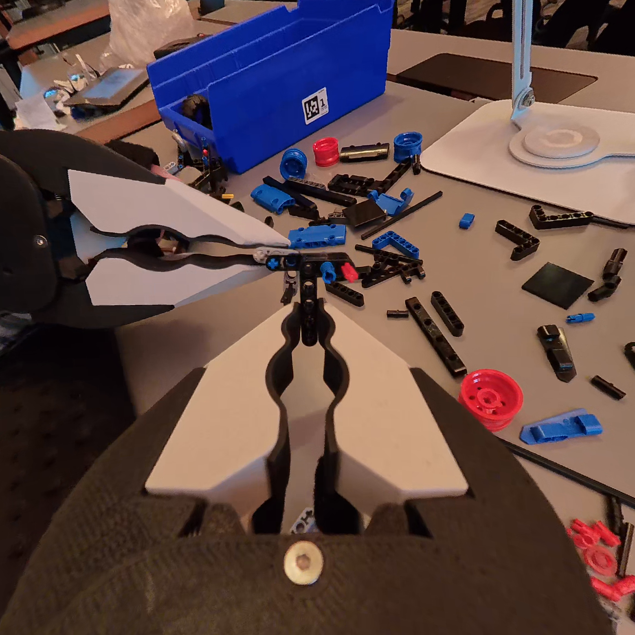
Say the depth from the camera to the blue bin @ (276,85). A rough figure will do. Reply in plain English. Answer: The blue bin @ (276,85) sits about 403 mm away.
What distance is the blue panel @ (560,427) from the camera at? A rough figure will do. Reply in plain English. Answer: Looks like 178 mm.
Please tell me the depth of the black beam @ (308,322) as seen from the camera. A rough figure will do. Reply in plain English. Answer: Somewhere near 144 mm.
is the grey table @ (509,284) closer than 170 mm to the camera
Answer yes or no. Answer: No.
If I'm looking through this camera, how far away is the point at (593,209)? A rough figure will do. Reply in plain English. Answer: Approximately 279 mm.
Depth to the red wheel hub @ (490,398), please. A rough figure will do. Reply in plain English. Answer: Maybe 190 mm.
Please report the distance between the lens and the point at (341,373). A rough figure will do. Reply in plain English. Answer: Depth: 95 mm.
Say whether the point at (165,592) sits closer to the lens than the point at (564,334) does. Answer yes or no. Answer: Yes.
